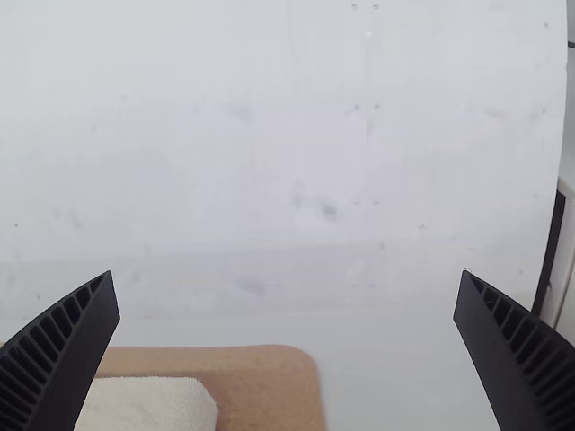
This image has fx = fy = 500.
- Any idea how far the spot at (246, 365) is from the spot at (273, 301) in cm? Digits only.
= 40.2
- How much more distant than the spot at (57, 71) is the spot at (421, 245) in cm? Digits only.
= 15.5
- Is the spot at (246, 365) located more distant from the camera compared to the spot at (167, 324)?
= No
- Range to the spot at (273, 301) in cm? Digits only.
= 83.7
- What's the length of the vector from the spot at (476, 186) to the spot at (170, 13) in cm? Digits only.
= 54.4
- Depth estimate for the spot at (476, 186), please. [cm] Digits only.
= 75.5
